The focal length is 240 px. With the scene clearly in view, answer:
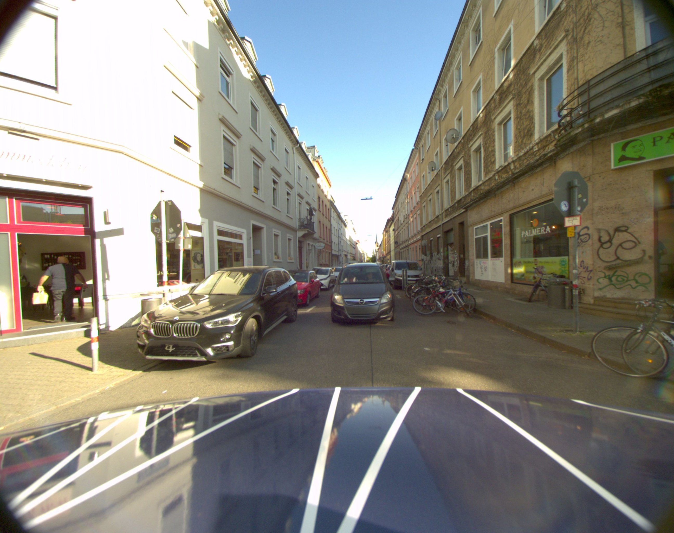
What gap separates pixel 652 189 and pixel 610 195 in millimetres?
607

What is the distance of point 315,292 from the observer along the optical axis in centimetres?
1074

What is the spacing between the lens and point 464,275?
49.9ft

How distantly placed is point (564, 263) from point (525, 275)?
6.20 ft

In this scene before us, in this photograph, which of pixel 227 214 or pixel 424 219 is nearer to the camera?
pixel 227 214

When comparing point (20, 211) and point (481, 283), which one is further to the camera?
point (481, 283)

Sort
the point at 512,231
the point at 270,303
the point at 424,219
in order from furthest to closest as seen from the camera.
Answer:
the point at 424,219 > the point at 512,231 > the point at 270,303

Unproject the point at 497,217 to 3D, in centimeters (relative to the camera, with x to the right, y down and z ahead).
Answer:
(692, -225, 1031)

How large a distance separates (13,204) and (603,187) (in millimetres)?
13434

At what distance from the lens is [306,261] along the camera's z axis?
22.8m

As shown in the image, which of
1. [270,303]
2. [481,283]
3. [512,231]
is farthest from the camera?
[481,283]

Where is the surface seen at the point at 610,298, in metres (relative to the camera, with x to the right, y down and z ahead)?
(6.59, 0.70, 5.72)

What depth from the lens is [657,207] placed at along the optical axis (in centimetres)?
545

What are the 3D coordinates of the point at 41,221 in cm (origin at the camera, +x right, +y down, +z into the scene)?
(-926, -147, 738)

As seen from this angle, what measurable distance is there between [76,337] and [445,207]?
19.8m

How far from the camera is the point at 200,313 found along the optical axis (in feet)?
13.3

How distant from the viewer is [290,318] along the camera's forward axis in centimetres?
658

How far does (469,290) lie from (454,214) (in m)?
6.13

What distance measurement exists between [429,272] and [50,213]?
23.9 metres

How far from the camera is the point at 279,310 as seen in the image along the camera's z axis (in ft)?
18.5

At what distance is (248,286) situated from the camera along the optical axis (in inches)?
263

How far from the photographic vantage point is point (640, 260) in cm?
537

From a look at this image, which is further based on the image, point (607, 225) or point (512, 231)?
point (512, 231)
